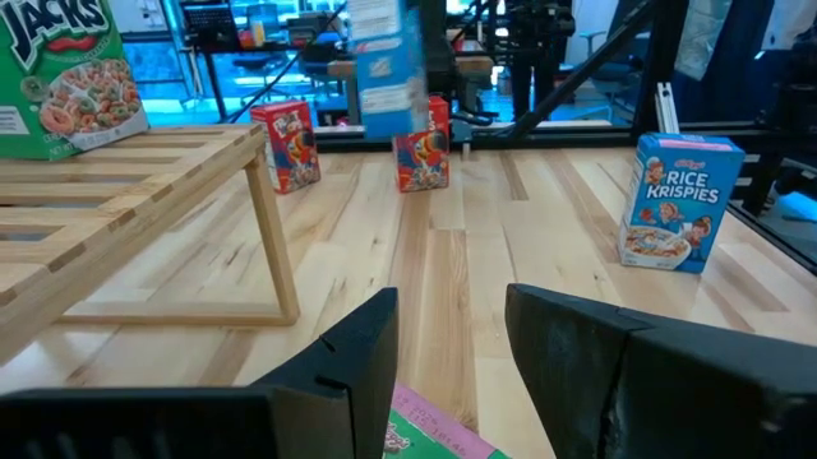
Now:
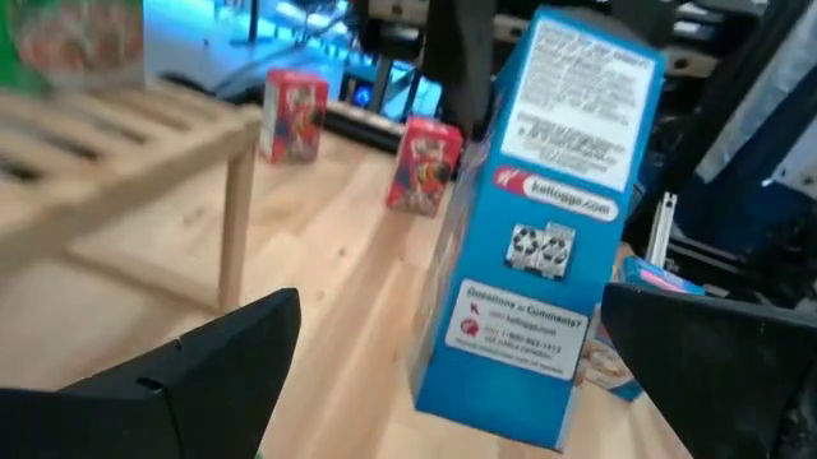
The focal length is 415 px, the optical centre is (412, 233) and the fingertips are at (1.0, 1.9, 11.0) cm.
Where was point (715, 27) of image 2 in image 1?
out of view
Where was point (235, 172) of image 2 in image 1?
[255, 178]
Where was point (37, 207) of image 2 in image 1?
[106, 216]
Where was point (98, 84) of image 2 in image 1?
[113, 138]
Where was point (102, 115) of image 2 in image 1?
[125, 155]
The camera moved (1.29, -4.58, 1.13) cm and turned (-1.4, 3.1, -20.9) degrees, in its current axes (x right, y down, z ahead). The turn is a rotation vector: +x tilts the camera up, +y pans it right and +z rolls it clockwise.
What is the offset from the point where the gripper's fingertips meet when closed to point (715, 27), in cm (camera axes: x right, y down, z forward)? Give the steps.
Same point in image 1: out of view, so can't triangulate
Estimated depth ≈ 20.8 cm
Right of the camera ≈ 15.4 cm
Down from the camera ≈ -10.5 cm
Offset = (right, down, depth) − fingertips = (15.4, -10.5, 20.8) − (1.0, 1.9, 11.0) = (14.4, -12.4, 9.8) cm
Is that point where the fingertips would close? no
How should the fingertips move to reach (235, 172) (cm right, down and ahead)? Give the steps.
Same point in image 1: (255, 178)
Lens distortion: small
Without the rotation = (255, 178) rotated by (1.4, -3.1, 20.9) degrees = (261, 109)
Shift in y = 109 − 172 = -63 px
Pixels from centre = 109 − 233 = -124 px
Depth = (focal length × move down − pixels from centre × move ahead) ÷ shift = (415 × (-4.58) − (-124) × 1.13) ÷ (-63) = (-1900.7 − (-140.12)) ÷ (-63) = -1760.58 ÷ (-63) = 27.9 cm
Right of the camera = (x − centre x) × depth ÷ focal length = (235 − 412) × 27.9 ÷ 415 = -11.9 cm
Down from the camera = (y − centre y) × depth ÷ focal length = (172 − 233) × 27.9 ÷ 415 = -4.1 cm
Offset = (right, down, depth) − fingertips = (-11.9, -4.1, 27.9) − (1.0, 1.9, 11.0) = (-12.9, -6.0, 16.9) cm
Is that point where the fingertips would close? no
